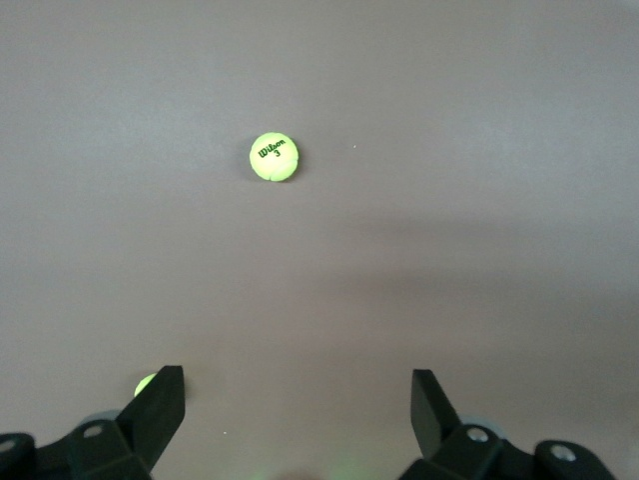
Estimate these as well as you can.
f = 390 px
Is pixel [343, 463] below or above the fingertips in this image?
below
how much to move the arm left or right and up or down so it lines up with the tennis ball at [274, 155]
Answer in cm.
5.7 cm to the left and 15.1 cm up
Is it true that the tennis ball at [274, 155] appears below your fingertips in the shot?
no
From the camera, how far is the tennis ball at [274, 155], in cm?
approximately 52.9 cm
